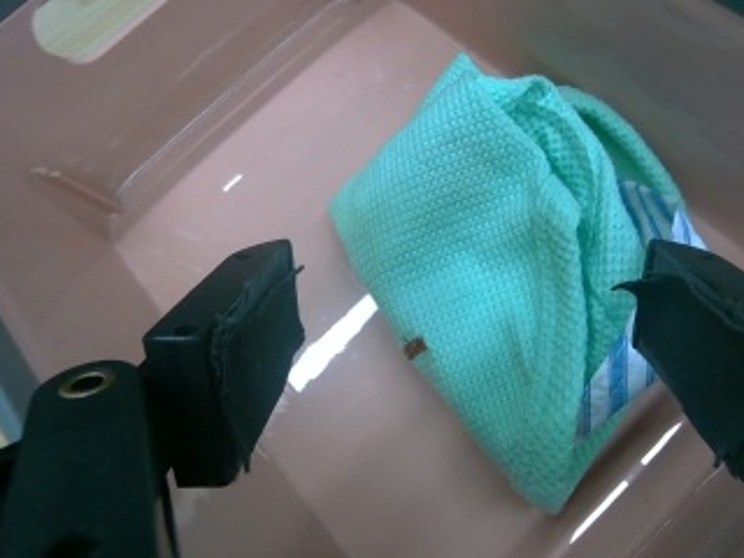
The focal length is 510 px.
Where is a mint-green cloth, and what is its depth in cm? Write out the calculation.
Pixel: (484, 226)
Opposite edges: (428, 374), (637, 135)
Size in the image = sqrt((637 - 428)^2 + (374 - 135)^2) = 317 px
Physical size ≈ 10.6 cm
Depth = focal length * physical size / size in the image = 510 * 10.6 / 317 = 17.1 cm
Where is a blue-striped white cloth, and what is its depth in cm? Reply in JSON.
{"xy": [621, 377], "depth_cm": 12.8}
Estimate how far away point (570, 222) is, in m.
0.138
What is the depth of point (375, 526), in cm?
17.1
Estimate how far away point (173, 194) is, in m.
0.222
